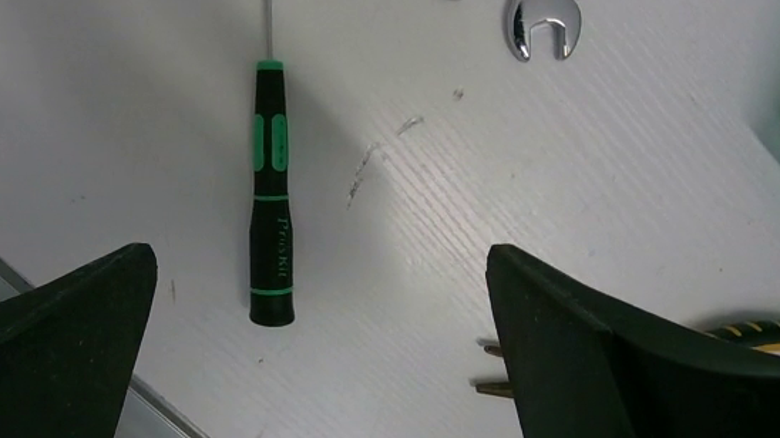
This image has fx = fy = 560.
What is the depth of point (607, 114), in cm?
22.2
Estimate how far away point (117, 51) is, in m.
0.199
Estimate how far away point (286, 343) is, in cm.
22.0
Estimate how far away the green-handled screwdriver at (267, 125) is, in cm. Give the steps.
Physical span ~ 1.4 cm
Edges: (252, 125), (288, 125)
Span in pixels = 288 - 252 = 36 px
Distance = focal length * physical span / span in pixels = 560 * 1.4 / 36 = 21.8 cm
